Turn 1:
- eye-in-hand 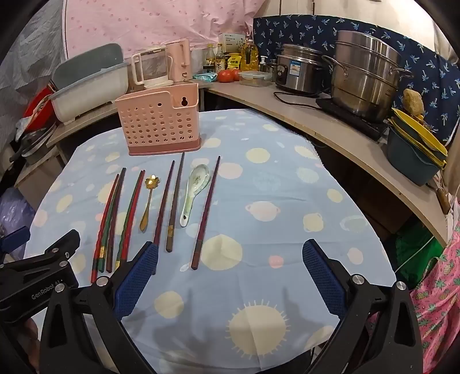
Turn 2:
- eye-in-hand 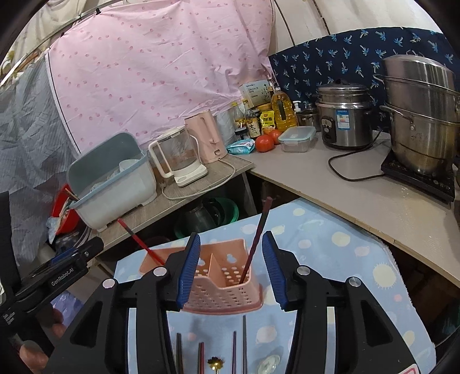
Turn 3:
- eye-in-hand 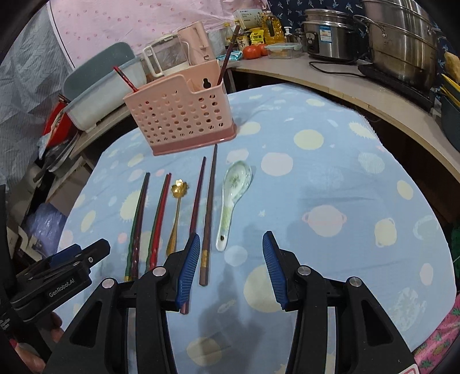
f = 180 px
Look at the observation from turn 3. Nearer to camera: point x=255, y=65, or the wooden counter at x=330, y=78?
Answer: The wooden counter at x=330, y=78
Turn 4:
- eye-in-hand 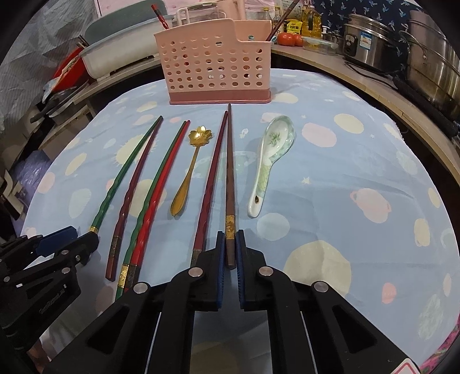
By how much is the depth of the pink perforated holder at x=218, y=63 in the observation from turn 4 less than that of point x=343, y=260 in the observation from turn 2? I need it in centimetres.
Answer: 8.5 centimetres
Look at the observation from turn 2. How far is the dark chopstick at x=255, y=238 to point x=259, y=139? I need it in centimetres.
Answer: 64.8 centimetres
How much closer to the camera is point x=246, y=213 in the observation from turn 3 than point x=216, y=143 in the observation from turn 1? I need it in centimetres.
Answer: 20.4 centimetres
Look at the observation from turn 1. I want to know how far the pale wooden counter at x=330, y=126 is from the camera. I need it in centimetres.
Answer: 47.3 centimetres
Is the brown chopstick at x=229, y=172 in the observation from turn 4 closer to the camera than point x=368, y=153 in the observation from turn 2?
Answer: Yes
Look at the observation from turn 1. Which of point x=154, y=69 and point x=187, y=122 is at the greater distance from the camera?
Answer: Point x=154, y=69
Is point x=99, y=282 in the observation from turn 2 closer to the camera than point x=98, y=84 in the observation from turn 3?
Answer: No
